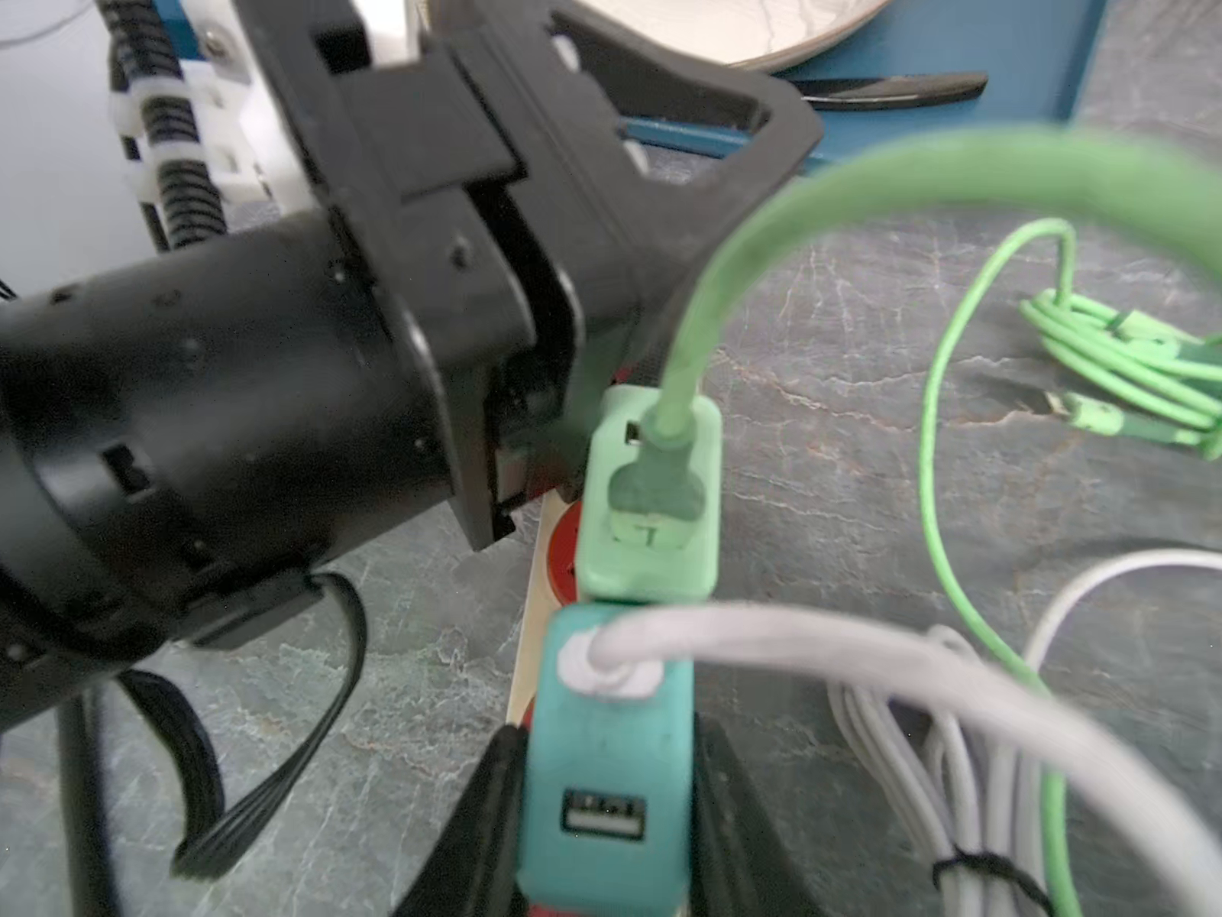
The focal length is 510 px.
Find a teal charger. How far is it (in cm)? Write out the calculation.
Location: (608, 759)
Opposite edges: (526, 756), (692, 766)
Size in pixels = √((692 - 526)² + (766 - 756)²) = 166 px
Actual size ≈ 2.4 cm
Depth = focal length × actual size / size in pixels = 510 × 2.4 / 166 = 7.4 cm
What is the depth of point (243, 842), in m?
0.087
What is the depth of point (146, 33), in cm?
10.6
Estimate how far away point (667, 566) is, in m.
0.089
